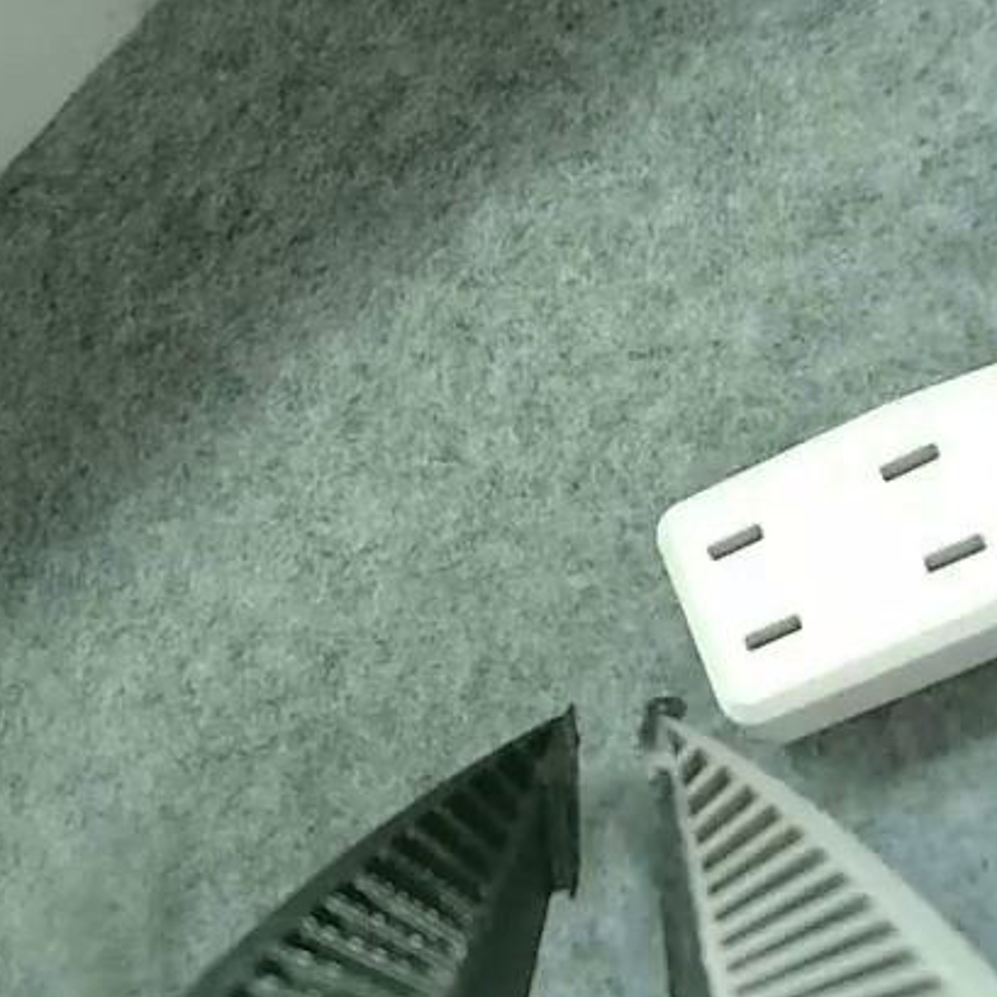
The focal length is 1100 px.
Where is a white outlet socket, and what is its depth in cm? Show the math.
Position in the image: (903, 544)
Edge pixels: (872, 409), (978, 663)
Apparent size = sqrt((978 - 872)^2 + (663 - 409)^2) = 275 px
Actual size: about 3.2 cm
Distance = focal length * actual size / apparent size = 1100 * 3.2 / 275 = 12.8 cm
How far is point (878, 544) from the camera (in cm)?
12.3
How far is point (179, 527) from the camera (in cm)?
20.2
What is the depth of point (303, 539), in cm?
18.8
